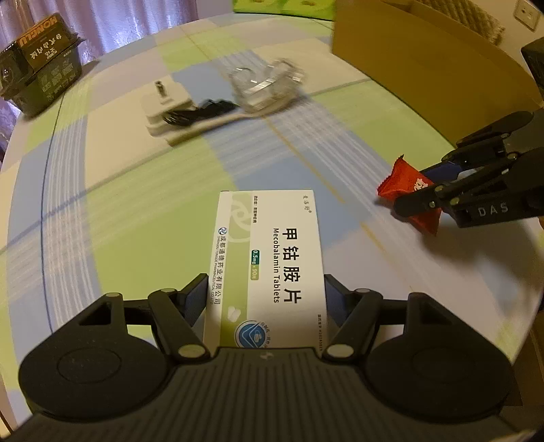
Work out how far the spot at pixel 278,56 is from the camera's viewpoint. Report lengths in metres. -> about 0.345 metres
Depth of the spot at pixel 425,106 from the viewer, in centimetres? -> about 26.4 centimetres
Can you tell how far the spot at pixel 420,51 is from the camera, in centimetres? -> about 22.0 centimetres
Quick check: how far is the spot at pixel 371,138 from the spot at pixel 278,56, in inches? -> about 8.5 inches
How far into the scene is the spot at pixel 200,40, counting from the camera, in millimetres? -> about 396 millimetres
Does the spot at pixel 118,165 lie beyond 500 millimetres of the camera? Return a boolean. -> false
